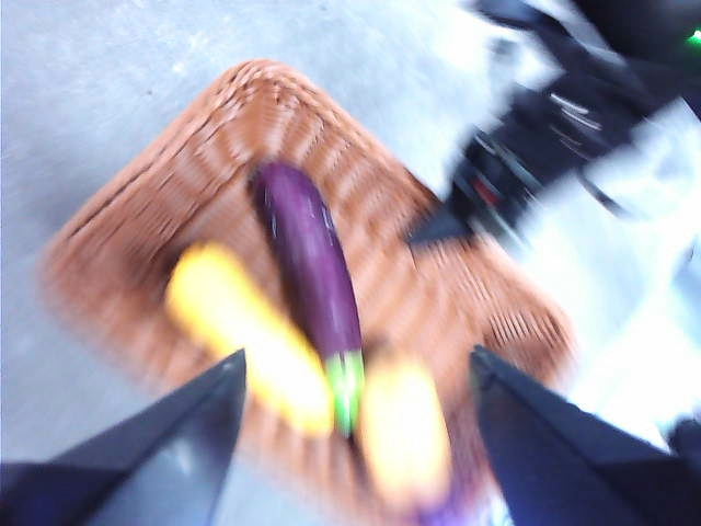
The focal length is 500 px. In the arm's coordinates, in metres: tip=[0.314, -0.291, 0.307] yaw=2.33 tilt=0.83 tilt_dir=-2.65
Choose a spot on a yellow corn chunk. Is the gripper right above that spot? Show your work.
Yellow corn chunk: pixel (246, 320)
Where the gripper would land: (259, 449)
Offset right in the picture ≈ -0.022 m
Offset up in the picture ≈ 0.068 m
Picture right, in the arm's axes = (cos(yaw), sin(yaw)) = (cos(2.33), sin(2.33)) = (-0.688, 0.725)
Picture up, in the arm's axes = (-sin(yaw), cos(yaw)) = (-0.725, -0.688)
Move = offset right * picture right + offset up * picture up = -0.022 * (-0.688, 0.725) + 0.068 * (-0.725, -0.688) = (-0.034, -0.063) m
Target = tip + move = (0.314, -0.291) + (-0.034, -0.063) = (0.280, -0.354) m
Distance to move = sqrt((-0.034)^2 + (-0.063)^2) = 0.072 m
Lined up (within 0.02 m)? 0.072 >= 0.02, so no
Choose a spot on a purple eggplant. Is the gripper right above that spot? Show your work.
Purple eggplant: pixel (290, 203)
Where the gripper would land: (259, 449)
Offset right in the picture ≈ 0.000 m
Offset up in the picture ≈ 0.151 m
Picture right, in the arm's axes = (cos(yaw), sin(yaw)) = (cos(2.33), sin(2.33)) = (-0.688, 0.725)
Picture up, in the arm's axes = (-sin(yaw), cos(yaw)) = (-0.725, -0.688)
Move = offset right * picture right + offset up * picture up = 0.000 * (-0.688, 0.725) + 0.151 * (-0.725, -0.688) = (-0.109, -0.104) m
Target = tip + move = (0.314, -0.291) + (-0.109, -0.104) = (0.205, -0.395) m
Distance to move = sqrt((-0.109)^2 + (-0.104)^2) = 0.151 m
Lined up (within 0.02 m)? 0.151 >= 0.02, so no
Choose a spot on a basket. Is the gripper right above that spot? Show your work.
Basket: pixel (441, 298)
Where the gripper would land: (259, 449)
Offset right in the picture ≈ 0.134 m
Offset up in the picture ≈ 0.113 m
Picture right, in the arm's axes = (cos(yaw), sin(yaw)) = (cos(2.33), sin(2.33)) = (-0.688, 0.725)
Picture up, in the arm's axes = (-sin(yaw), cos(yaw)) = (-0.725, -0.688)
Move = offset right * picture right + offset up * picture up = 0.134 * (-0.688, 0.725) + 0.113 * (-0.725, -0.688) = (-0.174, 0.019) m
Target = tip + move = (0.314, -0.291) + (-0.174, 0.019) = (0.140, -0.272) m
Distance to move = sqrt((-0.174)^2 + 0.019^2) = 0.175 m
Lined up (within 0.02 m)? 0.175 >= 0.02, so no
